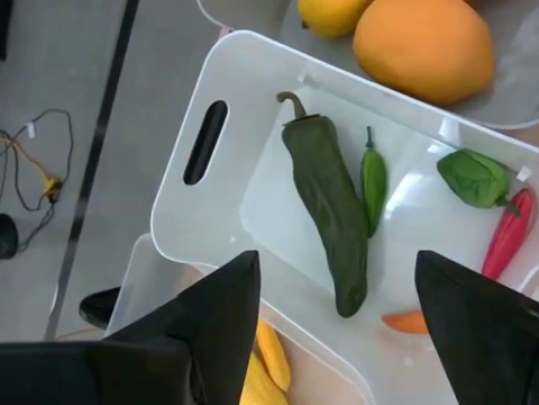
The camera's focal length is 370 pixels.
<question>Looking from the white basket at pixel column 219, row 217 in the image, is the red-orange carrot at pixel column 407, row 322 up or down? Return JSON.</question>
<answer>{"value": "down"}</answer>
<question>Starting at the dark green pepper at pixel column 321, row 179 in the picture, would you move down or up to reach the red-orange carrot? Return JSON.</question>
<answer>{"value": "down"}</answer>
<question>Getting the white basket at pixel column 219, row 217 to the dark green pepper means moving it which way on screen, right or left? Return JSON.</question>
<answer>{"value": "right"}</answer>
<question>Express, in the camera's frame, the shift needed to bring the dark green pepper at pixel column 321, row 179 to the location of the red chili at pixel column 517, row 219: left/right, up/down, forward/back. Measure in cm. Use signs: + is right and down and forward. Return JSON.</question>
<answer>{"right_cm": 10.6, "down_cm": 2.4, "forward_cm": -2.3}</answer>
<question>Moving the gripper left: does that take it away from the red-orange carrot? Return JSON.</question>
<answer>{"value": true}</answer>
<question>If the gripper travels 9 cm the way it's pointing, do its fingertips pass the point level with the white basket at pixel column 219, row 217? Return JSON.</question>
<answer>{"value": false}</answer>
